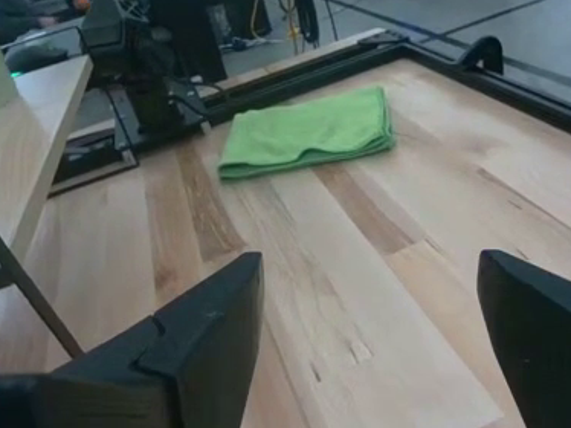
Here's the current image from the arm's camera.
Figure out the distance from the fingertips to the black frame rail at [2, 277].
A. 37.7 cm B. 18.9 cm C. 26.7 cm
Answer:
B. 18.9 cm
